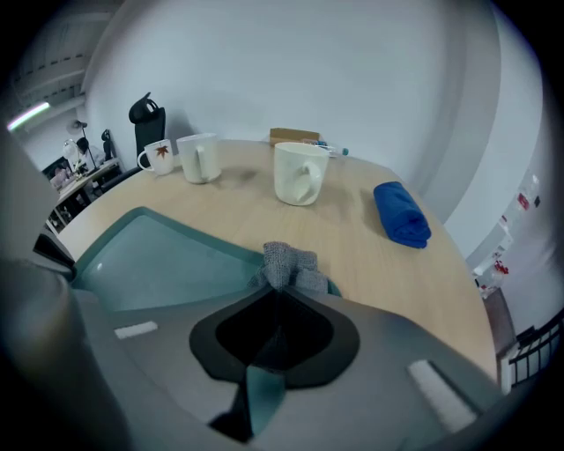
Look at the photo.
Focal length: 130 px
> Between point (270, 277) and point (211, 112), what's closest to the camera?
point (270, 277)
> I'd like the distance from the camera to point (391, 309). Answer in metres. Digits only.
0.099
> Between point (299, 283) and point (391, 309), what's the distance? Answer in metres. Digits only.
0.108
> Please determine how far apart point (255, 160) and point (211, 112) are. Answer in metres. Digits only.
0.643
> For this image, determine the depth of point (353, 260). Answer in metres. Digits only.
0.147
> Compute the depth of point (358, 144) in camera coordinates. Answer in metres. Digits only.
0.554
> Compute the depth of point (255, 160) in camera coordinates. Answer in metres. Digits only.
0.395
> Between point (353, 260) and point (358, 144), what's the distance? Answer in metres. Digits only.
0.671
